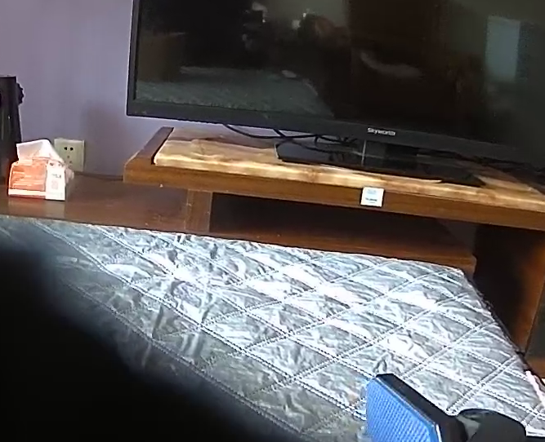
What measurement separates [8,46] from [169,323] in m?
1.212

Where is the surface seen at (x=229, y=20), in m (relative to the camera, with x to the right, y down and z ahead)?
(-0.080, -0.394, 1.151)

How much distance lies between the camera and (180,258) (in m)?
0.610

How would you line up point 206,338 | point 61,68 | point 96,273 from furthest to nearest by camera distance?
1. point 61,68
2. point 96,273
3. point 206,338

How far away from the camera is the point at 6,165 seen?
1270mm

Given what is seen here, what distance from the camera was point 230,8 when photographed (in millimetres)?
1142

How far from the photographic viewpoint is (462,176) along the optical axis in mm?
1274

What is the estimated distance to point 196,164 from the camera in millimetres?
1084

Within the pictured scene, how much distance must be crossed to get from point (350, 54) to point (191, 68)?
318mm

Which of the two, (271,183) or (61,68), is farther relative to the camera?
(61,68)

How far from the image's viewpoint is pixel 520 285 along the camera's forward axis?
1.257 m

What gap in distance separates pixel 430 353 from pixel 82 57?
4.034 feet

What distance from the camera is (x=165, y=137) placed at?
1307mm

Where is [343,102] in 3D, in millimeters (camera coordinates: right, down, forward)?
(146, -241, 1217)

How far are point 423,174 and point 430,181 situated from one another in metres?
0.059

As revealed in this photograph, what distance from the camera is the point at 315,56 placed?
118.4cm

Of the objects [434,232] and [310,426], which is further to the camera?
[434,232]
